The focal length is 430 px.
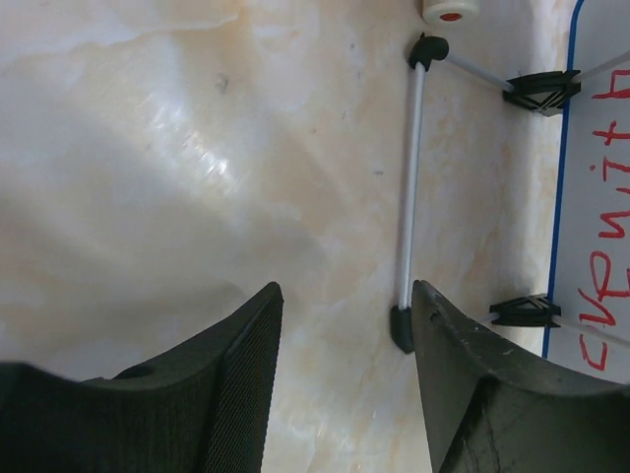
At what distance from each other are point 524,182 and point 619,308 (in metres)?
0.112

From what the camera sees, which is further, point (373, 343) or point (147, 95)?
point (373, 343)

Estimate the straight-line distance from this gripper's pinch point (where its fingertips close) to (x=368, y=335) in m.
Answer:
0.065

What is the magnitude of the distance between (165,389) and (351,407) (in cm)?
15.8

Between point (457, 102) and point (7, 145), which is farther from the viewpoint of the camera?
point (457, 102)

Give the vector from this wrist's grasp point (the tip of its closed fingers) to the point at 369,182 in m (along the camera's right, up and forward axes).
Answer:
(0.014, 0.044, 0.048)

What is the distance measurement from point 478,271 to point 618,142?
0.348 ft

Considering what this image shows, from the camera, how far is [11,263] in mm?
116

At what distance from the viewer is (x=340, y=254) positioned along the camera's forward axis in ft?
0.620

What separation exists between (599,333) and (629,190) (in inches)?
3.17

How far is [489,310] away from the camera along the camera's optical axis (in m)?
0.279

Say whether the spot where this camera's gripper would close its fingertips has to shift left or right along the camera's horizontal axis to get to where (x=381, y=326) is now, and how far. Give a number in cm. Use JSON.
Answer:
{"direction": "right", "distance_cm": 2.2}

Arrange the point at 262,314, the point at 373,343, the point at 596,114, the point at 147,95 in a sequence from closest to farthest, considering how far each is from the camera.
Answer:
the point at 262,314 < the point at 147,95 < the point at 373,343 < the point at 596,114

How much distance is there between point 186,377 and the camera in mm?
71

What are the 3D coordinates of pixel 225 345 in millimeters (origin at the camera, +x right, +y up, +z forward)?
(-18, -23, 90)

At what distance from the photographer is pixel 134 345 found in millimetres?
137

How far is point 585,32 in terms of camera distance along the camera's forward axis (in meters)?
0.237

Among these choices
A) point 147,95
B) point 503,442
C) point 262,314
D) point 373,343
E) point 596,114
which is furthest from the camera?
point 596,114

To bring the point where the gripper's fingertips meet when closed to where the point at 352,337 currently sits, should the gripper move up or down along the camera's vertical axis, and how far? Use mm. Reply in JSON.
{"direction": "down", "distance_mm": 28}

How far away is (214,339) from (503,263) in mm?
246

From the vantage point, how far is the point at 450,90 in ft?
0.755

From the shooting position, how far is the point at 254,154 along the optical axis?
15.8 cm

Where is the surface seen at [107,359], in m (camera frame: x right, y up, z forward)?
(-0.062, -0.037, 0.133)

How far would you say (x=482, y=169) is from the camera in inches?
10.18

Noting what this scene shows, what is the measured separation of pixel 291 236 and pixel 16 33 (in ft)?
0.336

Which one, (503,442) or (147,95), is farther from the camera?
(147,95)

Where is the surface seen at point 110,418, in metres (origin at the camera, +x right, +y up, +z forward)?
(-0.022, -0.020, 0.047)
